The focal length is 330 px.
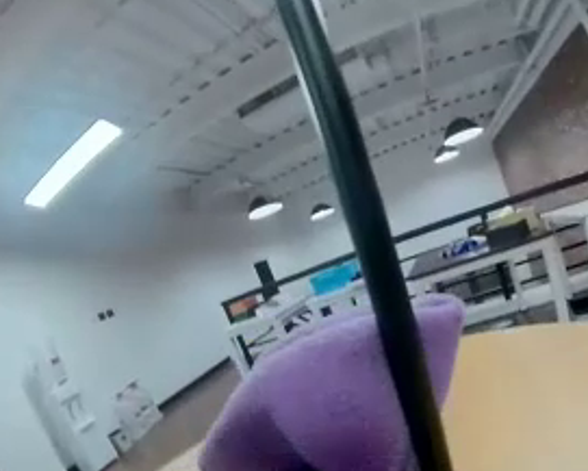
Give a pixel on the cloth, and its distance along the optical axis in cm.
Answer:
(343, 415), 7.7 cm

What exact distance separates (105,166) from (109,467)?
3053 mm

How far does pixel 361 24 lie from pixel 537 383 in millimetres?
2894

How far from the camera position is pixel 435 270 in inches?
60.69

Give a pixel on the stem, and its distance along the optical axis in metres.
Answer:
(350, 181), 0.088 metres

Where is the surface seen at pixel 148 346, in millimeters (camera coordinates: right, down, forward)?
(-1799, 1252, 3731)

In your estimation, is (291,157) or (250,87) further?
(291,157)

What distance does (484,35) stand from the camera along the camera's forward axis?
2.980 meters

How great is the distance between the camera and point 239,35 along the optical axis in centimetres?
257.3

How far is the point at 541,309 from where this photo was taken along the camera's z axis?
1.988 metres

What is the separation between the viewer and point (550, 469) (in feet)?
0.568

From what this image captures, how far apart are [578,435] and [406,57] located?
3.789 m

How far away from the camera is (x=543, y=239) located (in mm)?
1257

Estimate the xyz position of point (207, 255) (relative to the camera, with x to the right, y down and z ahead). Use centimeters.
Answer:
(-138.1, 28.4, 525.0)

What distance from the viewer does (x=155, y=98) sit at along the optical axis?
9.748 ft

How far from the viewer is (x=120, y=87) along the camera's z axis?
2632mm

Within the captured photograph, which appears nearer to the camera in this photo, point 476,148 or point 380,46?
point 380,46

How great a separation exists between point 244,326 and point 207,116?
77.44 inches

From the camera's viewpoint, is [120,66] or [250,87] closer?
[120,66]
